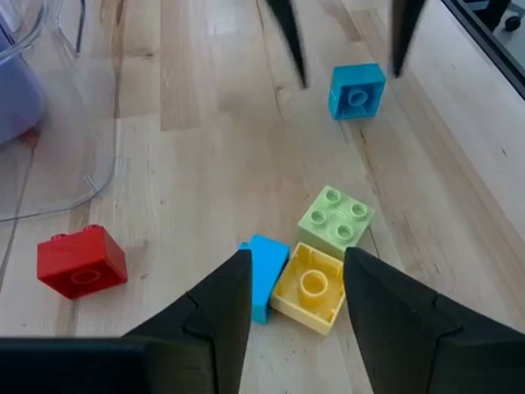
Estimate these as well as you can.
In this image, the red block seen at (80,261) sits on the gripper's left.
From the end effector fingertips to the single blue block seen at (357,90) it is 17 centimeters.
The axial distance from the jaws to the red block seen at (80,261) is 5 centimeters.
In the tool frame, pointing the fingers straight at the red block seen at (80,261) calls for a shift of 10 centimeters left and 3 centimeters down.
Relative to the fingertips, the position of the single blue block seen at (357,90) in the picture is higher.
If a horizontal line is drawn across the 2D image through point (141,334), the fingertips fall above it.
